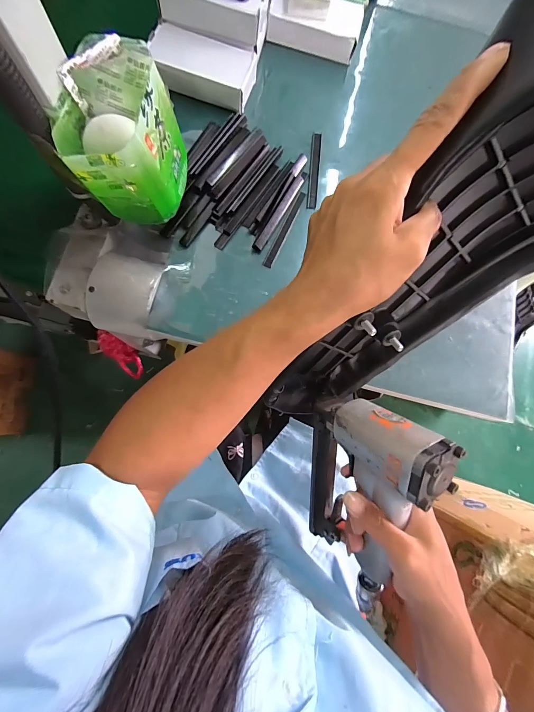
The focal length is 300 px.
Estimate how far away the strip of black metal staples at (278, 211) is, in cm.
36.3
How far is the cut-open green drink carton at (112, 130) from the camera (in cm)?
27.2
